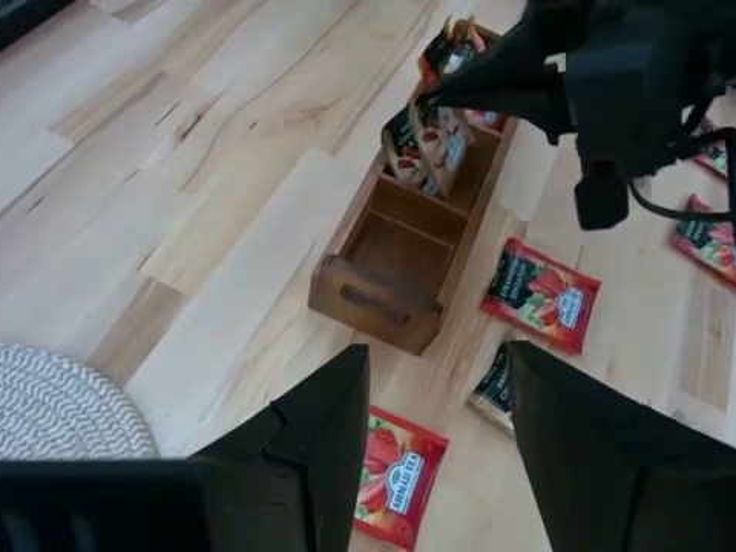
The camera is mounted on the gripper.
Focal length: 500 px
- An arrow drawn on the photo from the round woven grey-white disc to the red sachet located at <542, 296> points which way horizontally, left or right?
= right
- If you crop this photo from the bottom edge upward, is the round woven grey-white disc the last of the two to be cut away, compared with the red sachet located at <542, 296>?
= no
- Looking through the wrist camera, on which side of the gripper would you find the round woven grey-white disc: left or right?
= left
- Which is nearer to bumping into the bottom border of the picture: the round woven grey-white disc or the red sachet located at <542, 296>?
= the round woven grey-white disc
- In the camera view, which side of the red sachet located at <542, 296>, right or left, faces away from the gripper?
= right
